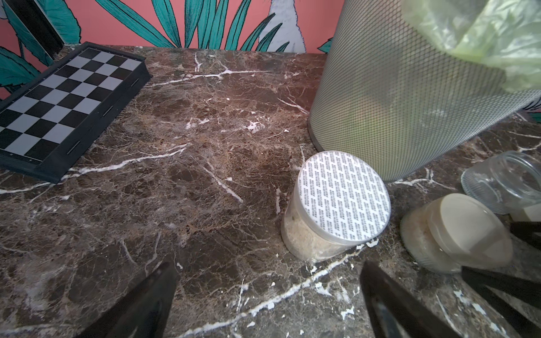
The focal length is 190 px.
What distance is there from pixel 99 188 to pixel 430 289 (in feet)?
1.535

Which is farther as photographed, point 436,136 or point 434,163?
point 434,163

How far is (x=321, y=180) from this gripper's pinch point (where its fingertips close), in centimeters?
9.8

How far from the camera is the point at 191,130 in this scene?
1.102ft

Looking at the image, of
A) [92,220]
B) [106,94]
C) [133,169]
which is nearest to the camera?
[92,220]

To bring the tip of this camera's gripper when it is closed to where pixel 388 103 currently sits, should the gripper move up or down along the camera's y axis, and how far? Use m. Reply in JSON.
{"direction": "up", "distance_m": 0.115}

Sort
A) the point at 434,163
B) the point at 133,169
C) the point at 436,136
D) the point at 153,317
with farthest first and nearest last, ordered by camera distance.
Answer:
the point at 434,163 > the point at 133,169 > the point at 436,136 > the point at 153,317

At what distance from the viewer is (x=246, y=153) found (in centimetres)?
32.4

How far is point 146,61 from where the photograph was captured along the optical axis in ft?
1.374

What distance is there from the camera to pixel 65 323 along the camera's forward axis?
0.194 meters

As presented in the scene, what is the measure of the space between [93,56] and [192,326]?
45.4 centimetres

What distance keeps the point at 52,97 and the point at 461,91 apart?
1.736 ft

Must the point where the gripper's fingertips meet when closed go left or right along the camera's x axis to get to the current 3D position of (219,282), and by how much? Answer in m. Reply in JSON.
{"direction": "left", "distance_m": 0.055}

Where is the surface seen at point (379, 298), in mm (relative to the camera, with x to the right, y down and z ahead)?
(49, 54, 80)

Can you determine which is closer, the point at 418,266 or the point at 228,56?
the point at 418,266

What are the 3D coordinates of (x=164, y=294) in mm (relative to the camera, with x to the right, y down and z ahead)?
(-46, 55, 86)

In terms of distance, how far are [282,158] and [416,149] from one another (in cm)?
18.6

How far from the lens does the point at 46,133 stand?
0.861ft

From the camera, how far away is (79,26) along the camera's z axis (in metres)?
0.432

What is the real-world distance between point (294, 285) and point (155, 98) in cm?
38.3

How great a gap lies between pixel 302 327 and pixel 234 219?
142 millimetres

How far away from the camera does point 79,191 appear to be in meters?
0.262

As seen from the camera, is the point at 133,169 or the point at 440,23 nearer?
the point at 440,23

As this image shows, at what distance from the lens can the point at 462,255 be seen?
204mm

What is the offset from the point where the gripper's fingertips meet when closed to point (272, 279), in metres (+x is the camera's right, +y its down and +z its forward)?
(0.009, 0.084, 0.140)

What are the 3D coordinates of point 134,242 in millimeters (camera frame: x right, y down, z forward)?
(-165, 92, 238)

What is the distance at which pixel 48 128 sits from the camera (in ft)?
0.875
